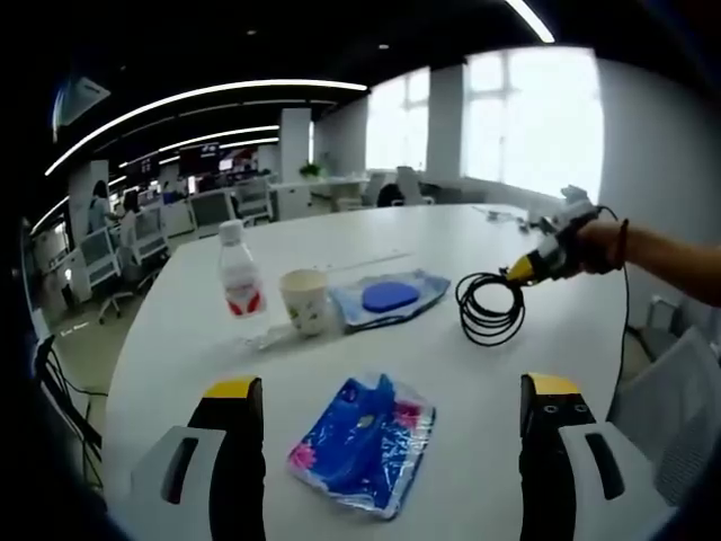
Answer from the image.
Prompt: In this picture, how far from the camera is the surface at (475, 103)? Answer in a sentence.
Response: The surface at (475, 103) lies at roughly 2197 mm from the camera.

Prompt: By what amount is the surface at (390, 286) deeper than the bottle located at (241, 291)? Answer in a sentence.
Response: The depth offset of the surface at (390, 286) relative to the bottle located at (241, 291) is 198 mm.

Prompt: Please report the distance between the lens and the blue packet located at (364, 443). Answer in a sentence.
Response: The camera's distance to the blue packet located at (364, 443) comes out to 176 mm.

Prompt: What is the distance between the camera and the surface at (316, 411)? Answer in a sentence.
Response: As far as I can tell, the surface at (316, 411) is 220 mm from the camera.

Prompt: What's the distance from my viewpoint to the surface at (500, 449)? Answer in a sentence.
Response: The surface at (500, 449) is at a depth of 175 mm.

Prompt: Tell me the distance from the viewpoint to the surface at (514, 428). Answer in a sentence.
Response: From the viewpoint of this photo, the surface at (514, 428) is 194 mm away.

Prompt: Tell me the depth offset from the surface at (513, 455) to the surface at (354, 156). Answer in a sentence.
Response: Taking the surface at (513, 455) as the reference, the surface at (354, 156) is farther away by 4542 mm.

